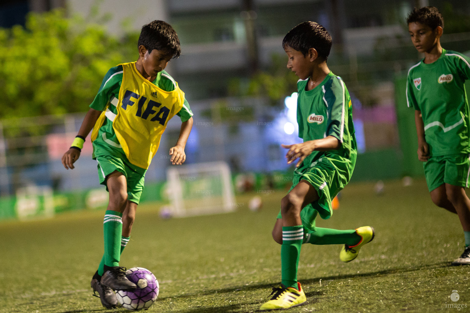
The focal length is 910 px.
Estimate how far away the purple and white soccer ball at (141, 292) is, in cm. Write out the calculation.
Edge pixels: (137, 267), (137, 310)
Actual span ≈ 28.0 cm
Apparent span = 310 − 267 = 43 px
Depth = focal length × actual span / apparent span = 910 × 28.0 / 43 = 592.6 cm
